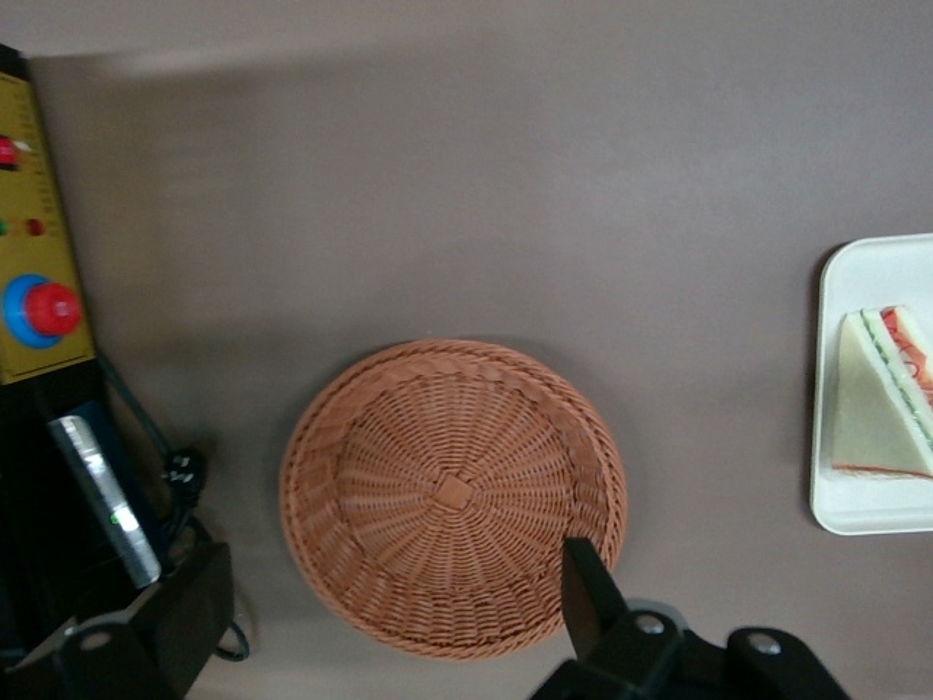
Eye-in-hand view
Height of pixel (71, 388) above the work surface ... 52 mm
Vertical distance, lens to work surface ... 493 mm
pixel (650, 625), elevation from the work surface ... 402 mm
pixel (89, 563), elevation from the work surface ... 84 mm
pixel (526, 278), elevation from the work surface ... 0 mm
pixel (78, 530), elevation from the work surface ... 87 mm
